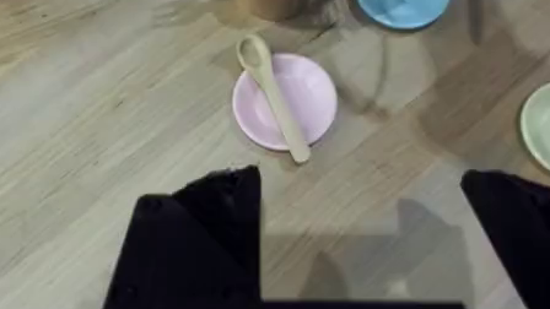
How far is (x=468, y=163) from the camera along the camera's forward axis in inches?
13.33

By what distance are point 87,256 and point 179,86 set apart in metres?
0.145

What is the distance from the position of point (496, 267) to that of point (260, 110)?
20.2cm

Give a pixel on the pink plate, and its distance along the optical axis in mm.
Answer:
(305,108), 344 mm

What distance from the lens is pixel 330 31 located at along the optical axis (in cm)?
37.0

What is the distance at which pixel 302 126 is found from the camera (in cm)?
33.8

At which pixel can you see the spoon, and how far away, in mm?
(274, 98), 333 mm

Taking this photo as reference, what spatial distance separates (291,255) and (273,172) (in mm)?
62

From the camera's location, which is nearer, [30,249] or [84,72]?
[30,249]

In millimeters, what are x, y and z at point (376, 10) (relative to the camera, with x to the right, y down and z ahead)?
(83, -118, 368)

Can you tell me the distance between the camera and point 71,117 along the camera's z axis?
34.5 centimetres

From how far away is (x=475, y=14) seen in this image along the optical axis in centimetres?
37.7

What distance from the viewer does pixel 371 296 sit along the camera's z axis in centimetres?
31.1

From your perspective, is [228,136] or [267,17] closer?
[228,136]

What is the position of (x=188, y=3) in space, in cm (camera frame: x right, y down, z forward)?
(-7.4, -12.9, 37.6)

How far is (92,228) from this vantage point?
0.321m

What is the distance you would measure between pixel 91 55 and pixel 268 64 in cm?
14.7

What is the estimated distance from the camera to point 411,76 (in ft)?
1.179

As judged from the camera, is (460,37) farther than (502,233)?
Yes
